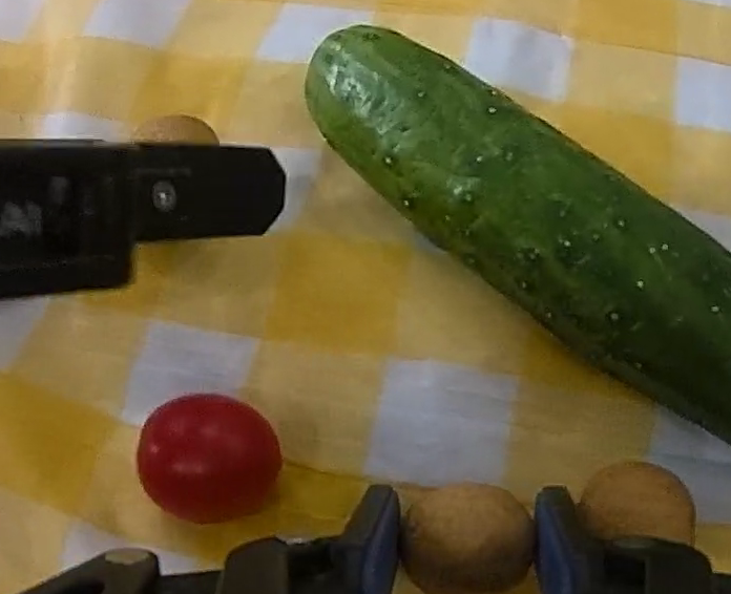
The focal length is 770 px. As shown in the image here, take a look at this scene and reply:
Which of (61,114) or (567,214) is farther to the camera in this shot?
(61,114)

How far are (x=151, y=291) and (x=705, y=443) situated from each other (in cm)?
13.9

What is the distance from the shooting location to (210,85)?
0.229 metres

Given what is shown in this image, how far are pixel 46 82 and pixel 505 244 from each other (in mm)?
165

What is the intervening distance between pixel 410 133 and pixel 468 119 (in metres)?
0.013

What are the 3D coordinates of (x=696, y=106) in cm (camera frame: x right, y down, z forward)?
(9.3, -5.5, 20.7)

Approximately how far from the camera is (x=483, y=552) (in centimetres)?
11.7

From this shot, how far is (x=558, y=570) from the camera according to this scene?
98mm

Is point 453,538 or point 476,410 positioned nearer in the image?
point 453,538

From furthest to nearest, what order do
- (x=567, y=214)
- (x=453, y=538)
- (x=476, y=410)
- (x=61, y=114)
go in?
(x=61, y=114)
(x=476, y=410)
(x=567, y=214)
(x=453, y=538)

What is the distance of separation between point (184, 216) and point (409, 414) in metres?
0.068

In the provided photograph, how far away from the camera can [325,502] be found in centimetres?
16.9

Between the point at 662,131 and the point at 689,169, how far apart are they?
0.014m

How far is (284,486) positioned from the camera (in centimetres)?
17.1

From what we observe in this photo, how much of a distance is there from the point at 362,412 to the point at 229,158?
6.5 cm

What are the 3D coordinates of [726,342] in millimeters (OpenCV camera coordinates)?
(68, 8, 139)

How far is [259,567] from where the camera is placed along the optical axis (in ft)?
0.282

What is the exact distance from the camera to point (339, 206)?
20.3 centimetres

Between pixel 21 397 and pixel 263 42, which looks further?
pixel 263 42

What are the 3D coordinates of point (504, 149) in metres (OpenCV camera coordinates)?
(0.029, -0.031, 0.162)

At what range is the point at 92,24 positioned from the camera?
0.798ft

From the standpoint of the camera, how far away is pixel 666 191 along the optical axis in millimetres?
194

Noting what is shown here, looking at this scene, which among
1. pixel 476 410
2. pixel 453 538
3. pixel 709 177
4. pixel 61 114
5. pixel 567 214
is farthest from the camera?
pixel 61 114
